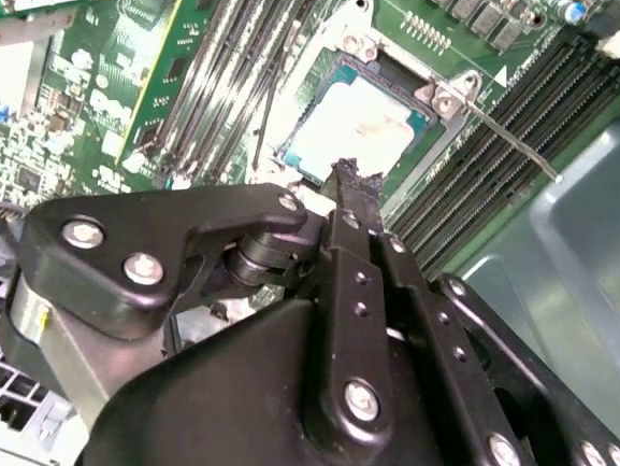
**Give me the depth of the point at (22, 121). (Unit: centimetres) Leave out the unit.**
20.7

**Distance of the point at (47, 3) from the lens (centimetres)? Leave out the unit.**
13.2

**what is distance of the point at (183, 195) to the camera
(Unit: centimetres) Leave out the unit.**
9.4

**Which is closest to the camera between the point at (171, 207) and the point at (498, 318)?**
point at (171, 207)

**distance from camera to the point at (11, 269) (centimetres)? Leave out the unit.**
23.9

